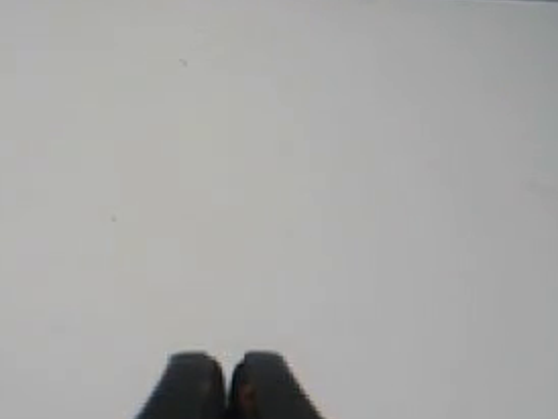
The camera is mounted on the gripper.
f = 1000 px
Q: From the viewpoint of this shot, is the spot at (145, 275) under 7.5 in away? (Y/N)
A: N
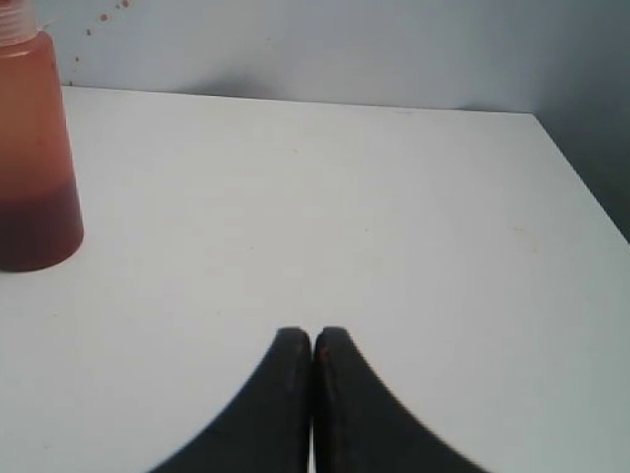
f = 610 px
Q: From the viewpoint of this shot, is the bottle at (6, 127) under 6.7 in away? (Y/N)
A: N
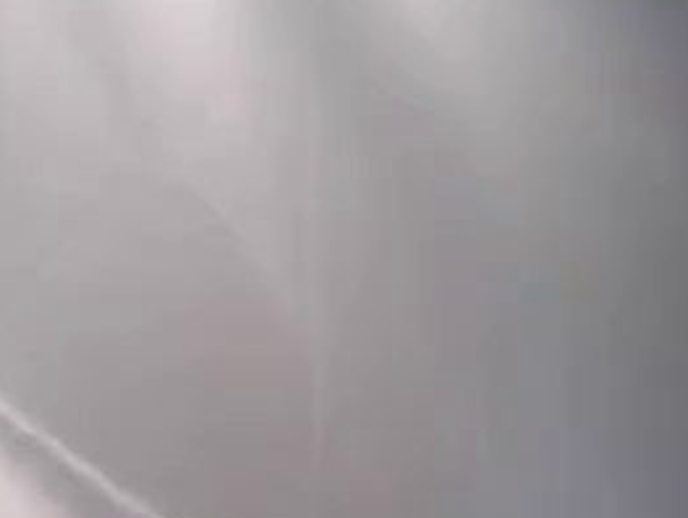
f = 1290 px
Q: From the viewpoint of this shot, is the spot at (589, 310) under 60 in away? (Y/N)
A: Y
